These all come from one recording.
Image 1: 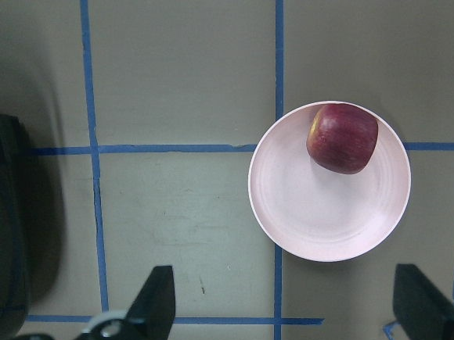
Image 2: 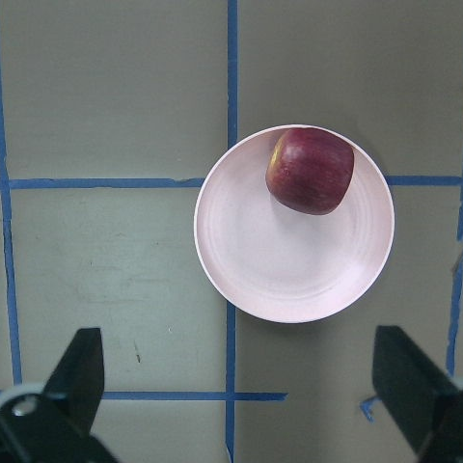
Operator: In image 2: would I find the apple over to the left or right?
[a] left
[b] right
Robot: [b] right
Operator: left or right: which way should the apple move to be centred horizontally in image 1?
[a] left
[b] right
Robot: [a] left
